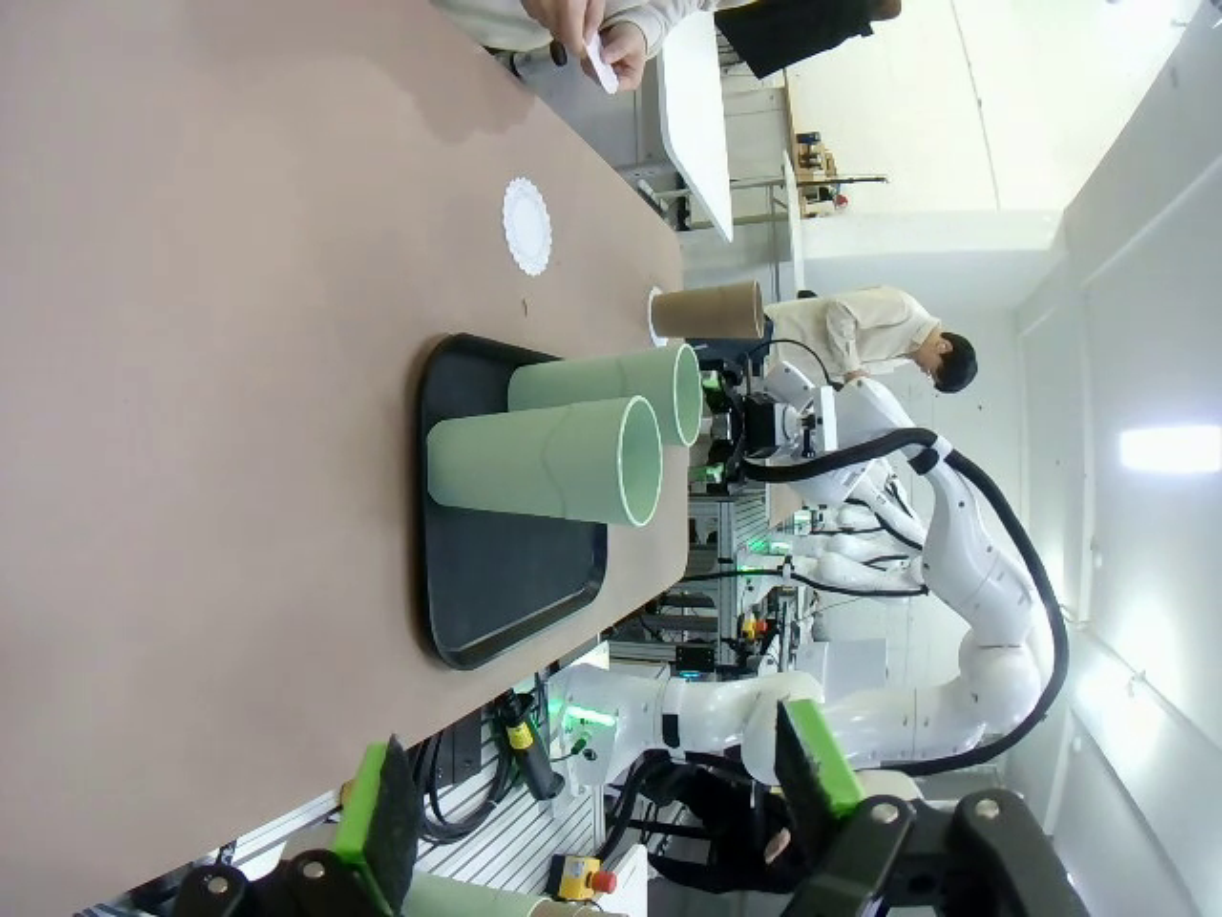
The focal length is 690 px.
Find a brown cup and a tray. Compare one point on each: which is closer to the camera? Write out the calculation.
Brown cup: at (709, 308), depth ≈ 97.2 cm
Tray: at (501, 556), depth ≈ 60.7 cm
Compare the depths: 60.7 < 97.2
Answer: tray
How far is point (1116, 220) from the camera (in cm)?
236.6
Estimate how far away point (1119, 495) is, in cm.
252.2
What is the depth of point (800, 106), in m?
3.330
